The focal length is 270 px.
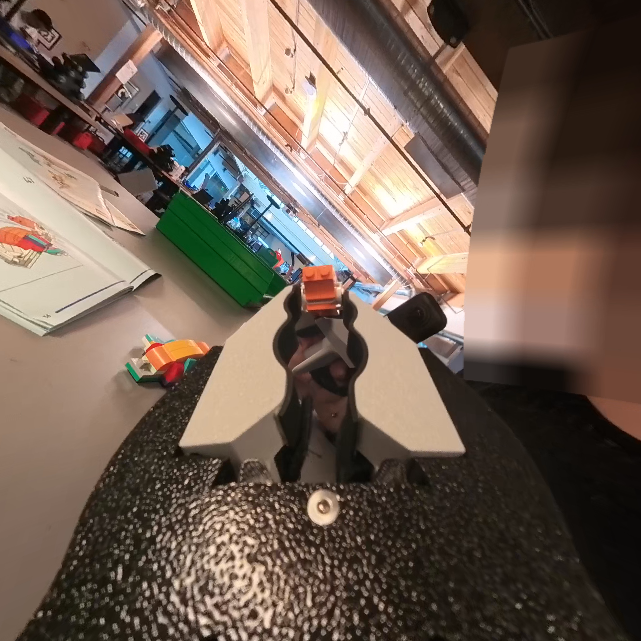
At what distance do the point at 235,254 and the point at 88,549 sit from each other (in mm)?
580

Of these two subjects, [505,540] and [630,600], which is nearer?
[505,540]

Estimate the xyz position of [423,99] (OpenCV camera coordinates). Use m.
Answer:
(0.812, -1.739, 2.121)

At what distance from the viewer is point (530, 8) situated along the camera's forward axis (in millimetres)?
1643

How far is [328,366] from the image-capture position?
9.53 inches

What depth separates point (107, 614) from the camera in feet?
0.126

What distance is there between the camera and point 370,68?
222.3cm

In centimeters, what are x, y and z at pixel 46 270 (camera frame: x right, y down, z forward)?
(-19.1, -3.5, 18.7)

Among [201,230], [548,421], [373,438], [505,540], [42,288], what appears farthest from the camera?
[201,230]

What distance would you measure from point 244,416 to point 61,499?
0.096 metres

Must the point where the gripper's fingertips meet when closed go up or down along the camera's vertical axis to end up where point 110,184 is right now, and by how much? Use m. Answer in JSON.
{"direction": "up", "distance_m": 0.288}

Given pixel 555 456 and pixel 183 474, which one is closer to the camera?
pixel 183 474

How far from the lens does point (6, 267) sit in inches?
6.58

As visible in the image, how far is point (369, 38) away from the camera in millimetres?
2018

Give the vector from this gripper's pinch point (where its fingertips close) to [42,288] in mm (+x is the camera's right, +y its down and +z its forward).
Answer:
(-181, -5, 23)

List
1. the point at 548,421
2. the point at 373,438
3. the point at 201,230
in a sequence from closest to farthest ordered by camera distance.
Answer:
the point at 373,438
the point at 548,421
the point at 201,230

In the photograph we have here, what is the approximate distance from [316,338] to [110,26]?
7745mm

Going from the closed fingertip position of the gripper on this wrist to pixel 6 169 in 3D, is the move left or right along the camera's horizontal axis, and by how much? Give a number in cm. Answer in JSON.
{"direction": "left", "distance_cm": 27.7}

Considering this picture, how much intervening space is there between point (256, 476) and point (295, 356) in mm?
196

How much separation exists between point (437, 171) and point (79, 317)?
10.031 feet

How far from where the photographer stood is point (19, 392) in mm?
122

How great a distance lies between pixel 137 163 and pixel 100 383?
5379mm

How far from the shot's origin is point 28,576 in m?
0.083

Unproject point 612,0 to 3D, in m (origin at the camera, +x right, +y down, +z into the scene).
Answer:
(1.715, -1.879, 1.578)

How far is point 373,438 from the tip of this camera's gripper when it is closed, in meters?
0.096

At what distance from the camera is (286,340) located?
102mm
